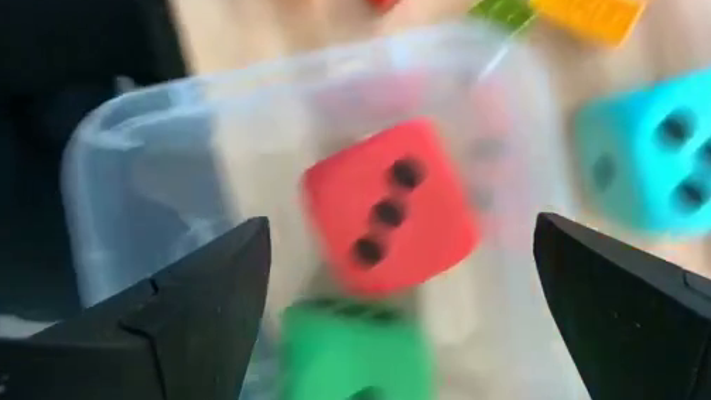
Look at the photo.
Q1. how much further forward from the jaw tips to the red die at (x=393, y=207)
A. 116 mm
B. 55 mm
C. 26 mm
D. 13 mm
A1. A. 116 mm

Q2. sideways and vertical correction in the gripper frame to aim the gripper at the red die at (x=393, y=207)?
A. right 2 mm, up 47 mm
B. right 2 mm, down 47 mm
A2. B. right 2 mm, down 47 mm

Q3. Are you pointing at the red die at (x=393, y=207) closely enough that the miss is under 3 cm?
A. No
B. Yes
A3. A. No

